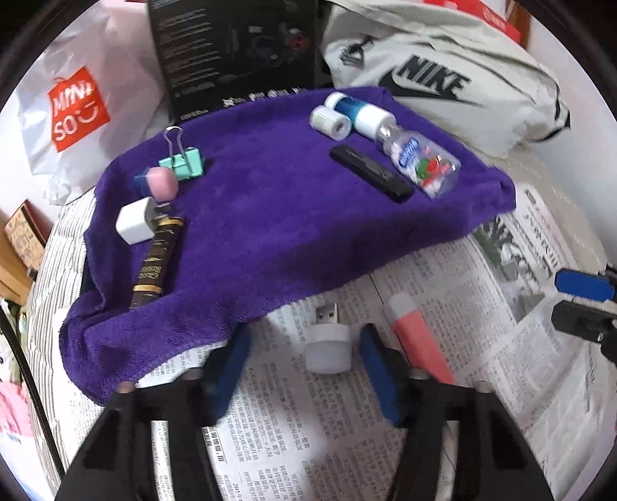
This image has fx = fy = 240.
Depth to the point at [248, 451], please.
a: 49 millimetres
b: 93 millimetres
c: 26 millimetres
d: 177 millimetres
b: 93 millimetres

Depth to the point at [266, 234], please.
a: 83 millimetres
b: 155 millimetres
b: 155 millimetres

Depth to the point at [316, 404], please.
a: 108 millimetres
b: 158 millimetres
a: 108 millimetres

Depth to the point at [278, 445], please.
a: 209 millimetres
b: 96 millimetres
b: 96 millimetres

